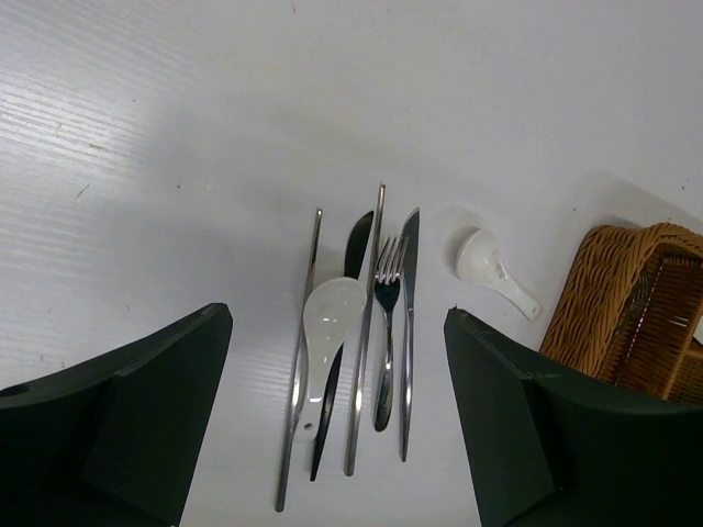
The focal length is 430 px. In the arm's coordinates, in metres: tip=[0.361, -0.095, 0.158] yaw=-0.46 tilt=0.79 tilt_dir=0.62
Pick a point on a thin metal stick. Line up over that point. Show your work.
Thin metal stick: pixel (293, 392)
Spot straight below the gripper: (247, 250)
Offset right in the image ≈ 0.029 m
Offset up in the image ≈ -0.106 m
Image right, in the arm's axes = (cos(yaw), sin(yaw)) = (cos(-0.46), sin(-0.46)) = (0.896, -0.444)
Image up, in the arm's axes = (-sin(yaw), cos(yaw)) = (0.444, 0.896)
Move = offset right × image right + offset up × image up = 0.029 × (0.896, -0.444) + (-0.106) × (0.444, 0.896) = (-0.021, -0.108) m
New position = tip + move = (0.361, -0.095) + (-0.021, -0.108) = (0.340, -0.203) m
Length of the move = √((-0.021)² + (-0.108)²) = 0.110 m
Already lined up (within 0.02 m)? 0.110 ≥ 0.02, so no
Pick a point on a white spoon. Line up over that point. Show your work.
White spoon: pixel (479, 266)
Spot straight below the gripper: (247, 250)
Offset right in the image ≈ 0.179 m
Offset up in the image ≈ -0.022 m
Image right, in the arm's axes = (cos(yaw), sin(yaw)) = (cos(-0.46), sin(-0.46)) = (0.896, -0.444)
Image up, in the arm's axes = (-sin(yaw), cos(yaw)) = (0.444, 0.896)
Move = offset right × image right + offset up × image up = 0.179 × (0.896, -0.444) + (-0.022) × (0.444, 0.896) = (0.151, -0.099) m
New position = tip + move = (0.361, -0.095) + (0.151, -0.099) = (0.512, -0.194) m
Length of the move = √(0.151² + (-0.099)²) = 0.181 m
Already lined up (within 0.02 m)? 0.181 ≥ 0.02, so no
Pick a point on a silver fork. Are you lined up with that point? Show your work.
Silver fork: pixel (389, 269)
Spot straight below the gripper: (247, 250)
Offset right in the image ≈ 0.104 m
Offset up in the image ≈ -0.020 m
Image right, in the arm's axes = (cos(yaw), sin(yaw)) = (cos(-0.46), sin(-0.46)) = (0.896, -0.444)
Image up, in the arm's axes = (-sin(yaw), cos(yaw)) = (0.444, 0.896)
Move = offset right × image right + offset up × image up = 0.104 × (0.896, -0.444) + (-0.020) × (0.444, 0.896) = (0.084, -0.064) m
New position = tip + move = (0.361, -0.095) + (0.084, -0.064) = (0.445, -0.159) m
Length of the move = √(0.084² + (-0.064)²) = 0.106 m
Lined up (within 0.02 m)? 0.106 ≥ 0.02, so no
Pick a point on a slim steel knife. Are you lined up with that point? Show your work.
Slim steel knife: pixel (411, 230)
Spot straight below the gripper: (247, 250)
Offset right in the image ≈ 0.121 m
Offset up in the image ≈ 0.009 m
Image right, in the arm's axes = (cos(yaw), sin(yaw)) = (cos(-0.46), sin(-0.46)) = (0.896, -0.444)
Image up, in the arm's axes = (-sin(yaw), cos(yaw)) = (0.444, 0.896)
Move = offset right × image right + offset up × image up = 0.121 × (0.896, -0.444) + 0.009 × (0.444, 0.896) = (0.112, -0.046) m
New position = tip + move = (0.361, -0.095) + (0.112, -0.046) = (0.473, -0.141) m
Length of the move = √(0.112² + (-0.046)²) = 0.121 m
Lined up (within 0.02 m)? 0.121 ≥ 0.02, so no
